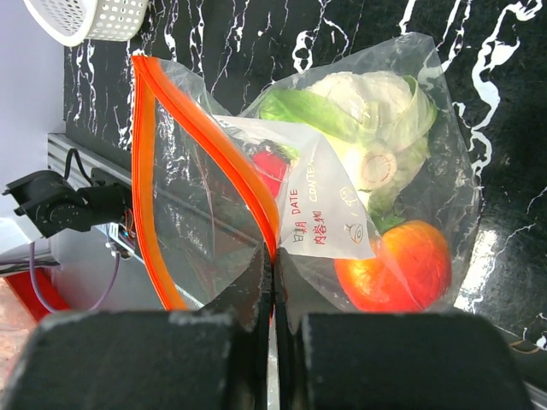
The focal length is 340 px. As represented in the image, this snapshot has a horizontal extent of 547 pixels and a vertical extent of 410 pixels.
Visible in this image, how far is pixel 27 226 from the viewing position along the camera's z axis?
0.436m

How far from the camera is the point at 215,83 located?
0.413 m

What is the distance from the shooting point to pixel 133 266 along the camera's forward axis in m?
0.579

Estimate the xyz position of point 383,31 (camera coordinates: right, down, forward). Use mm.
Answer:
(93, -155, 289)

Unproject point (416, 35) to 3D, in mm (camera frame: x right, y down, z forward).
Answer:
(116, -144, 274)

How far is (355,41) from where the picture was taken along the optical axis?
12.02 inches

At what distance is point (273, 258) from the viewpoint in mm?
126

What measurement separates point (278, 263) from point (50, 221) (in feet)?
1.488

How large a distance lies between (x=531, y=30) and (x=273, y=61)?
0.224m

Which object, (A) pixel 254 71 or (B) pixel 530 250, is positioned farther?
(A) pixel 254 71

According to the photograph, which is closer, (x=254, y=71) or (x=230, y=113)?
(x=254, y=71)

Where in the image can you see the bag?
(197,235)

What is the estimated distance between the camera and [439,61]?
0.267 metres

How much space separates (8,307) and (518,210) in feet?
3.029

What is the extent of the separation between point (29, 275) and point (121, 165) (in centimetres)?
44.2

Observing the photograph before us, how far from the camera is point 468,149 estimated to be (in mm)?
264

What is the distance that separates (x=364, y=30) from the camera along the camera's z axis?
299 mm

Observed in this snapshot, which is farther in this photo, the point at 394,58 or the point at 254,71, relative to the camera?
the point at 254,71
